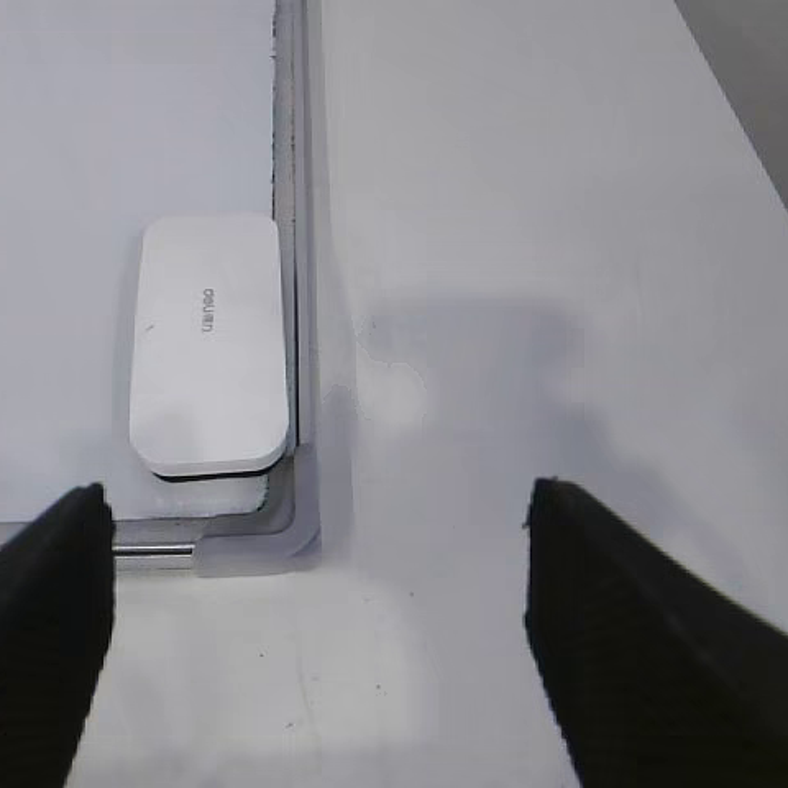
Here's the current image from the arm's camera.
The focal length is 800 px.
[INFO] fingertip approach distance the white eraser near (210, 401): 18.1 cm
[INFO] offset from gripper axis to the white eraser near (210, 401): left by 3.9 cm and down by 7.0 cm
